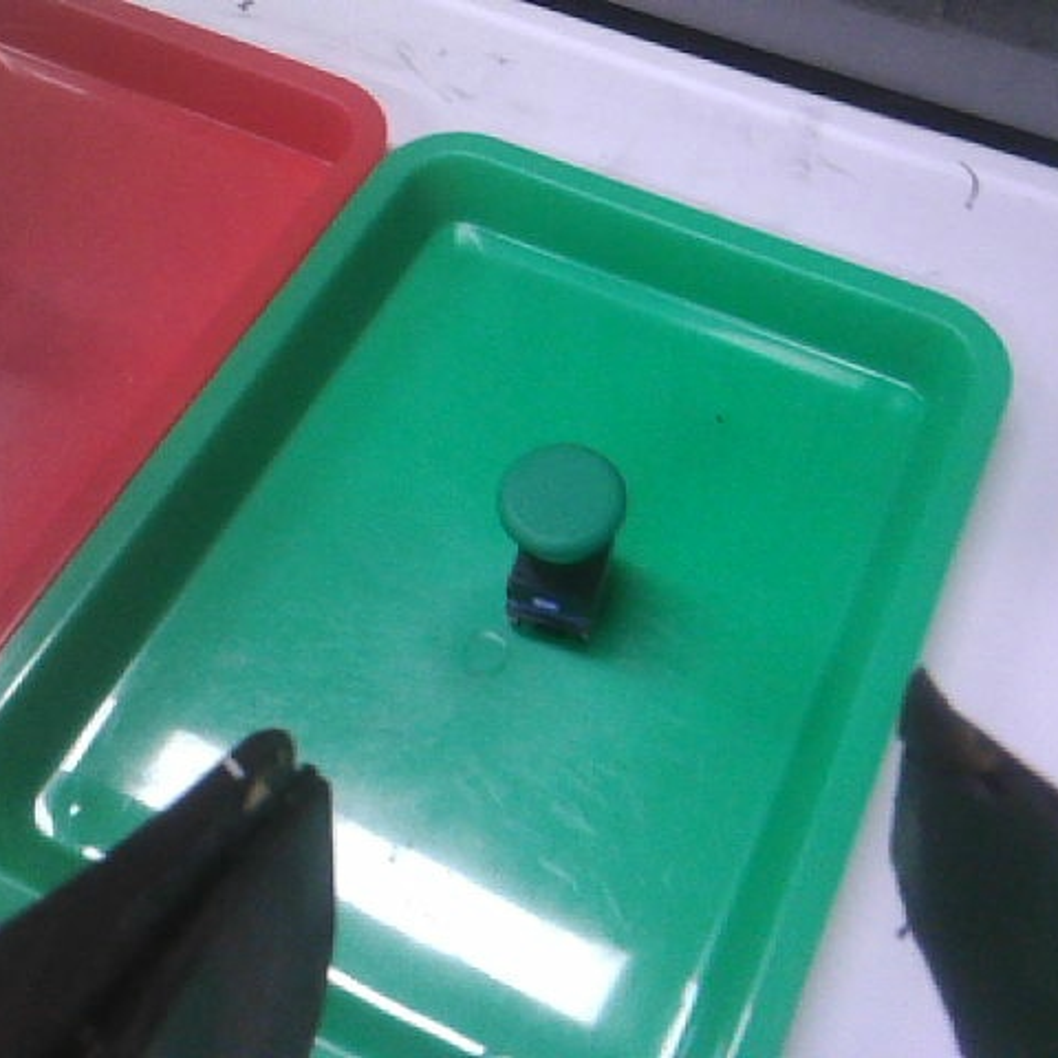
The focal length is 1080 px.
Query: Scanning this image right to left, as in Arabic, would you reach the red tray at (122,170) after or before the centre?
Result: After.
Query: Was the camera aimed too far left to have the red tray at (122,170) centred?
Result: No.
